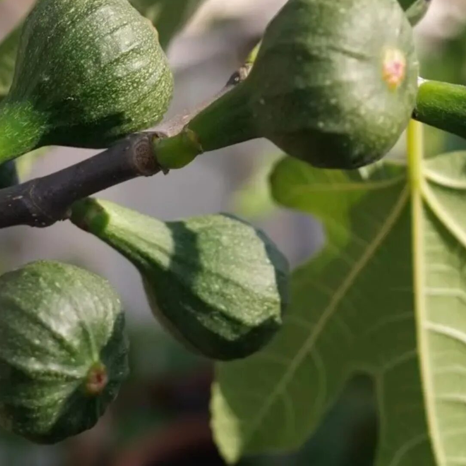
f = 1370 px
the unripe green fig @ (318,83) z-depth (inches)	9.1
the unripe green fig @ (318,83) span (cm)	4.8
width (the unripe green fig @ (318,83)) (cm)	3.0
